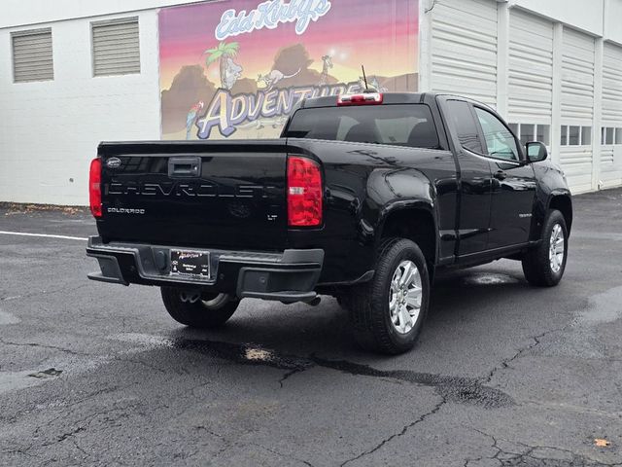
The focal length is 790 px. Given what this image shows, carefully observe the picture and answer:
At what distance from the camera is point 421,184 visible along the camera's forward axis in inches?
232

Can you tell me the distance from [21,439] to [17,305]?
12.5 ft

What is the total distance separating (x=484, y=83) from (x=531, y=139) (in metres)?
3.23

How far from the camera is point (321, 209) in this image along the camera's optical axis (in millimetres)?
4949

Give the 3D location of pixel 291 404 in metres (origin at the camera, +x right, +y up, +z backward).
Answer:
(-0.12, -1.01, -4.67)

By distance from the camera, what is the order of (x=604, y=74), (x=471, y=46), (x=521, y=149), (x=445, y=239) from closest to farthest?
(x=445, y=239), (x=521, y=149), (x=471, y=46), (x=604, y=74)

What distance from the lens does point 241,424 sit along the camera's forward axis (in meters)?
4.33

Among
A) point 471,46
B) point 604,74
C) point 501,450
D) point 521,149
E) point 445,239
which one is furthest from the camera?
point 604,74

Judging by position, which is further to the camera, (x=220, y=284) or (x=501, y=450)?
(x=220, y=284)

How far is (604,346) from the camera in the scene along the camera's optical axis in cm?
588

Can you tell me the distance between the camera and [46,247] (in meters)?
12.3

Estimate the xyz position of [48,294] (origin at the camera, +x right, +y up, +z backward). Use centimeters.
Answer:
(-275, -64, -829)

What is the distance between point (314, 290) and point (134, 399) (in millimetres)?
1299

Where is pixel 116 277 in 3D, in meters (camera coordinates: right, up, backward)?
(-1.38, -0.31, -5.59)

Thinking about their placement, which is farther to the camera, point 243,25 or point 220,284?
point 243,25

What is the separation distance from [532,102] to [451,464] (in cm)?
1837

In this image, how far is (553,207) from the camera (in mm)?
8594

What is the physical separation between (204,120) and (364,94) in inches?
486

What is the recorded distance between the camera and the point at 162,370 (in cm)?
539

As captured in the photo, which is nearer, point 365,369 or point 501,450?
point 501,450

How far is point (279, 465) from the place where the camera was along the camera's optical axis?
377 cm

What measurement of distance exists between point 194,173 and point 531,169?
4.03 meters

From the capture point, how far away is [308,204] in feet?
16.1
